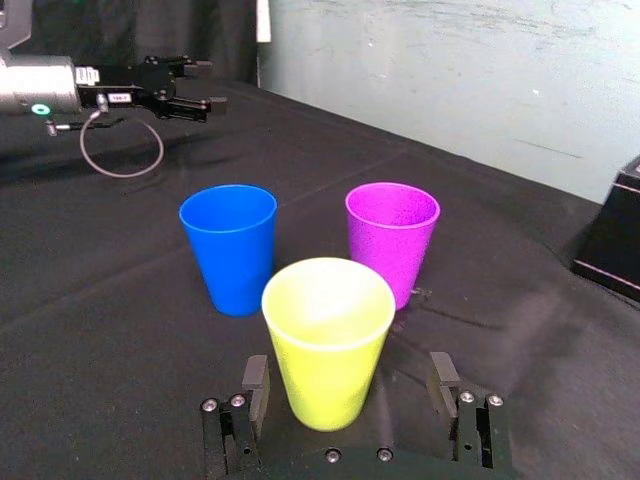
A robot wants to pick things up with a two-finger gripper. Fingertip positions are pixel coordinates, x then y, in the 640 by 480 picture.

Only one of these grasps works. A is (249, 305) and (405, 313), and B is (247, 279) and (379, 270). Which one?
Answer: A

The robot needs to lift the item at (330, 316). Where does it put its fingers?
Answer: [[245, 338], [408, 344]]

